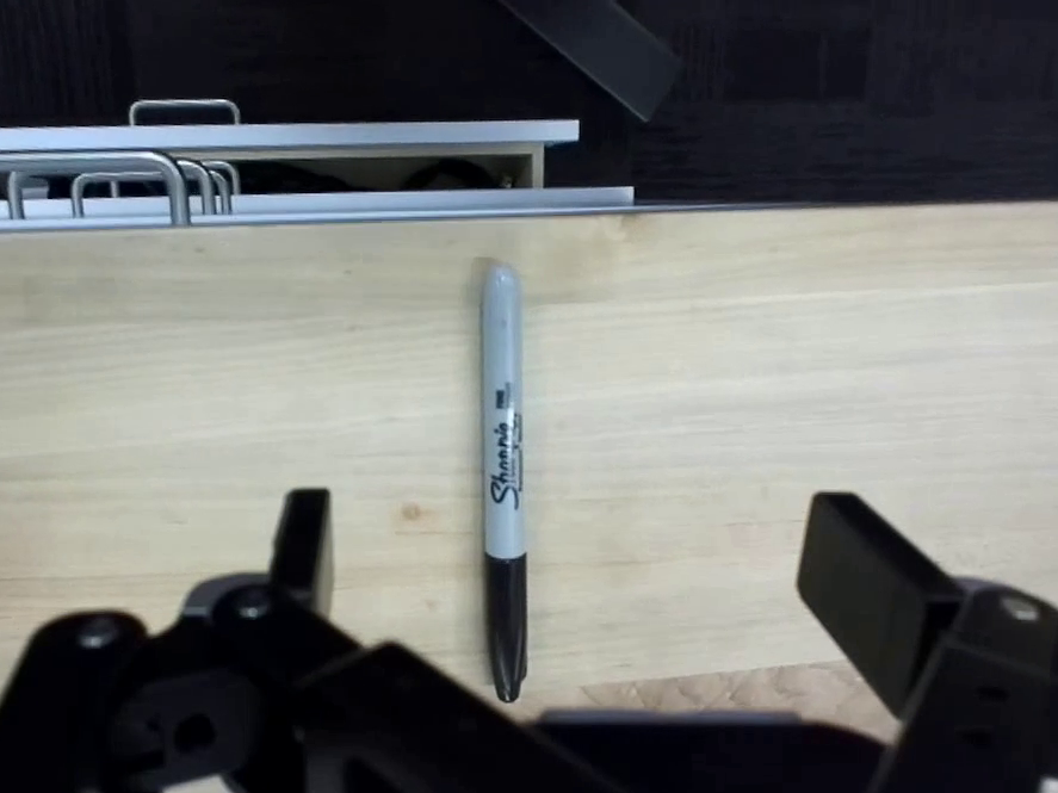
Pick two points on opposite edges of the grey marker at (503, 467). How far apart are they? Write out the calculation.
True size: about 13.8 cm
Endpoints: (500, 265), (508, 700)
Size in the image = sqrt((508 - 500)^2 + (700 - 265)^2) = 435 px
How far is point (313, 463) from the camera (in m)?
0.26
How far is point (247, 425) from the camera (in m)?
0.25
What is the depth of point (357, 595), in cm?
27.1
